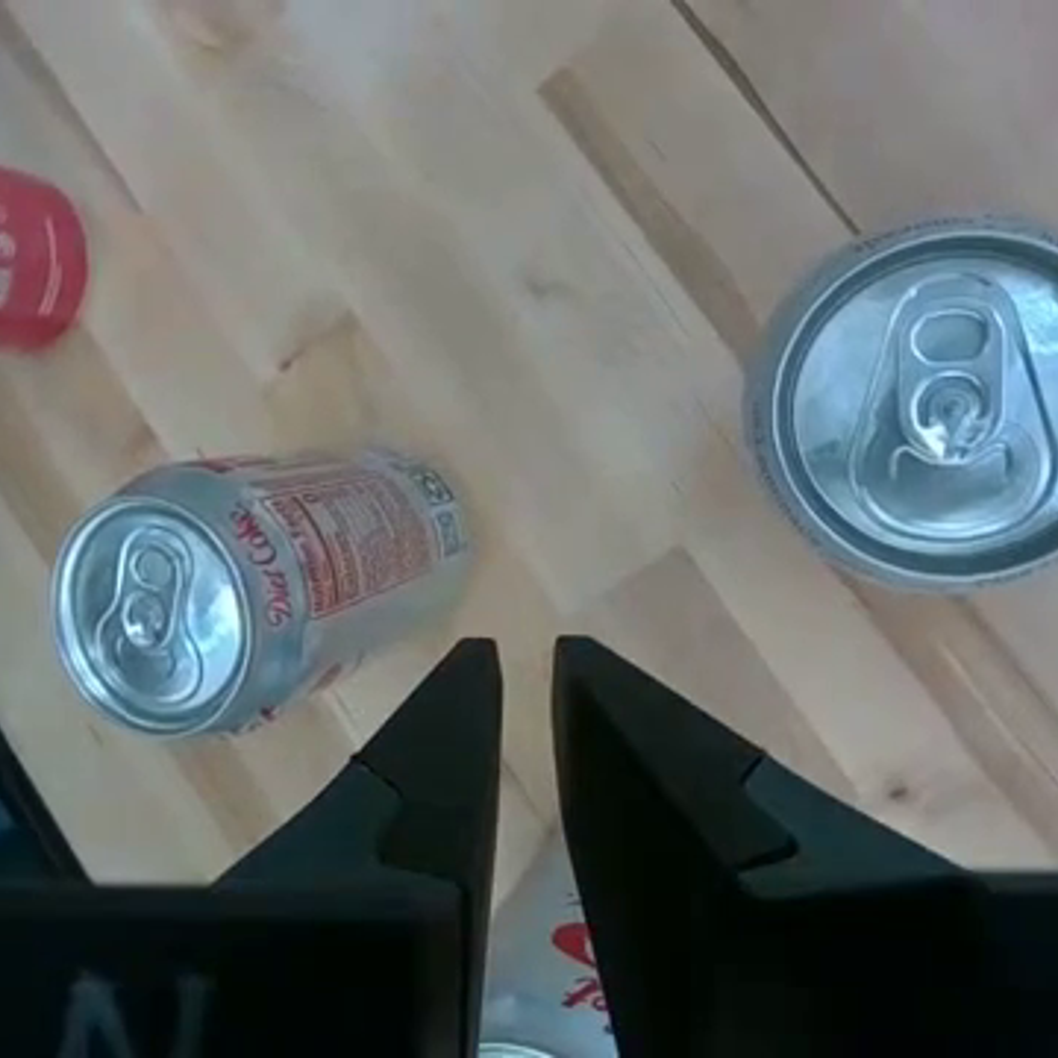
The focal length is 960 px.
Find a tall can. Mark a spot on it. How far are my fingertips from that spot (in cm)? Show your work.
Where the fingertips would meet: at (543, 687), depth ~ 10.9 cm
Tall can: at (251, 568), depth ~ 20.2 cm
Forward = object depth - fingertip depth = 20.2 - 10.9 = 9.3 cm
Right of the fingertips ~ -5.3 cm
Down from the fingertips ~ -0.9 cm
Straight-line distance = sqrt(forward**2 + right**2 + down**2) = sqrt(9.3**2 + (-5.3)**2 + (-0.9)**2) = 10.7 cm
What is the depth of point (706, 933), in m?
0.06
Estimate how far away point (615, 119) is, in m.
0.28
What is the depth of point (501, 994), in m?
0.20
